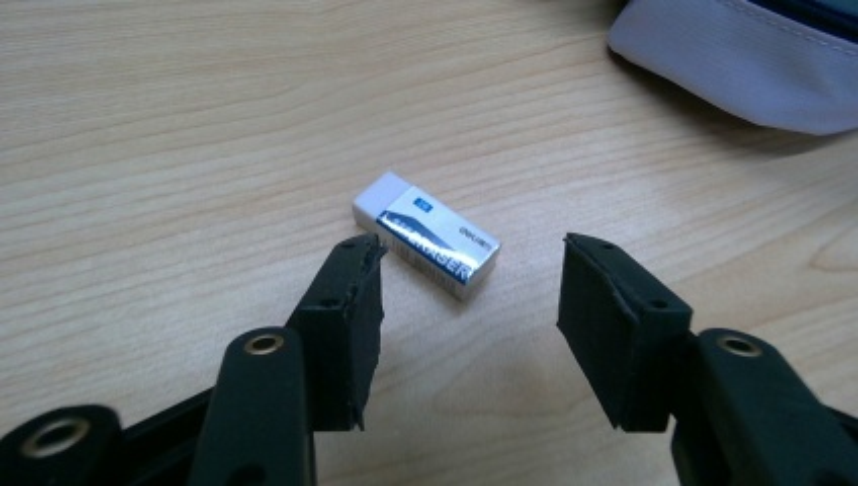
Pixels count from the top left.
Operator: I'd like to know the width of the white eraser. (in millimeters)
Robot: About 19 mm
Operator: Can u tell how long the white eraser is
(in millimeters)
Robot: About 44 mm
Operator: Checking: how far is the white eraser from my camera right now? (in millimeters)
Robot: About 124 mm
